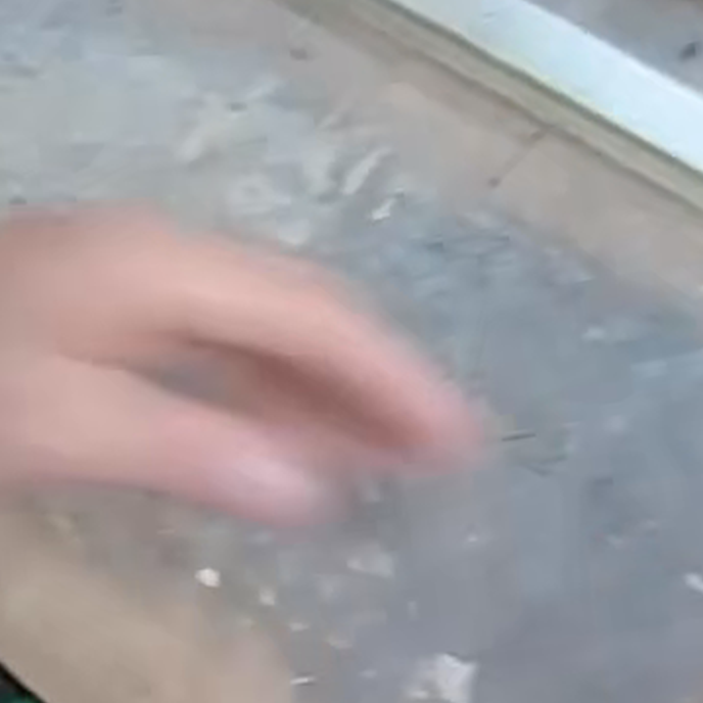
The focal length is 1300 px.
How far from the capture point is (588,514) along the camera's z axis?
0.416 metres

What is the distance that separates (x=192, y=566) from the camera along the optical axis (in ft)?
1.308

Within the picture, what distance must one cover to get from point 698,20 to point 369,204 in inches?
5.80

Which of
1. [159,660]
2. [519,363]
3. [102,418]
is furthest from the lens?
[519,363]

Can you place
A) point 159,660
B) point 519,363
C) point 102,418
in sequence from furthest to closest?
point 519,363 → point 159,660 → point 102,418

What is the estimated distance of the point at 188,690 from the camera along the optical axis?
0.385 metres

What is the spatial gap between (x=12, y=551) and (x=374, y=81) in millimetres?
210

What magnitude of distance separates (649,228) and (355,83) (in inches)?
4.61

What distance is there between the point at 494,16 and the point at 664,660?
232 mm

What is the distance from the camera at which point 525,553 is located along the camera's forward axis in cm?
40.9

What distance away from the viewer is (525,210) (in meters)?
0.455

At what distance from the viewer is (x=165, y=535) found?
403 mm

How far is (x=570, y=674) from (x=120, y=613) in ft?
0.448

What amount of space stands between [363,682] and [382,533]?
46mm

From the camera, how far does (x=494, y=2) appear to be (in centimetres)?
47.5

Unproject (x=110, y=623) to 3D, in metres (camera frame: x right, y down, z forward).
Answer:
(-0.073, 0.082, 0.391)

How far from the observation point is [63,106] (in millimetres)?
465

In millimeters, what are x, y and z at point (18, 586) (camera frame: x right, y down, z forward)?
(-102, 72, 394)

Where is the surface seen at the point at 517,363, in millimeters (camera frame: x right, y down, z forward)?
(55, 4, 434)

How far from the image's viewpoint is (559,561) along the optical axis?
409 mm

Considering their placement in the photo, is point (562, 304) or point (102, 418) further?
point (562, 304)

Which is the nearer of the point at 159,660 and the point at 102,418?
the point at 102,418
